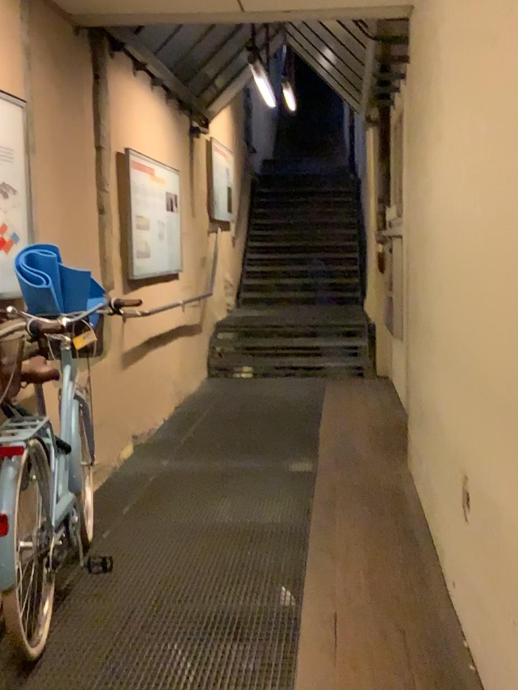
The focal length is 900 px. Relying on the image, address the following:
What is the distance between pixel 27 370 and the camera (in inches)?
122

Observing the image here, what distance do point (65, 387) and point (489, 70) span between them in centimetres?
199

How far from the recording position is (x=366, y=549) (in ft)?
12.7

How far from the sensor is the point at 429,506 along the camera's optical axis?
3.84 metres

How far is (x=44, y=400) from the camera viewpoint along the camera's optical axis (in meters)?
3.15

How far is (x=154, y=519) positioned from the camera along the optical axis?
14.1ft

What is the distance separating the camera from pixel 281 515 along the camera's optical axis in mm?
4295

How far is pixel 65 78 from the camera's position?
15.8ft

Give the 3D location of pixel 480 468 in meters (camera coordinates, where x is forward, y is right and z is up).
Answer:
(2.70, 0.67, -0.37)

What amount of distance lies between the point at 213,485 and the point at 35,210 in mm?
1669

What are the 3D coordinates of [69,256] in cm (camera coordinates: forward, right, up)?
(474, -99, 46)

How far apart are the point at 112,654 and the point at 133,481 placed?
6.21 feet

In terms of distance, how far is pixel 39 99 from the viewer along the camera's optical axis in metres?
4.43

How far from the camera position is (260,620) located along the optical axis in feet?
10.5

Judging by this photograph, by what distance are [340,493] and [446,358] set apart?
138 centimetres

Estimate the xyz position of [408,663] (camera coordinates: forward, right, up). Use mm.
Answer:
(2885, 481, -1021)
